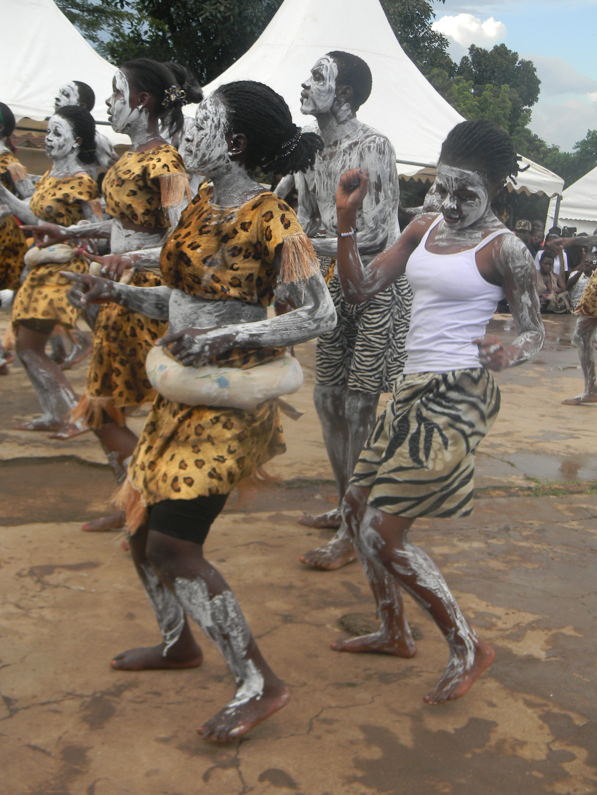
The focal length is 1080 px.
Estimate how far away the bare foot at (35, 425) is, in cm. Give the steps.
Endpoints: (15, 425), (61, 427)
Actual size ≈ 22.0 cm
Size in pixels = √((61 − 15)² + (427 − 425)²) = 46 px
Depth = focal length × actual size ÷ size in pixels = 1080 × 22.0 ÷ 46 = 516.5 cm
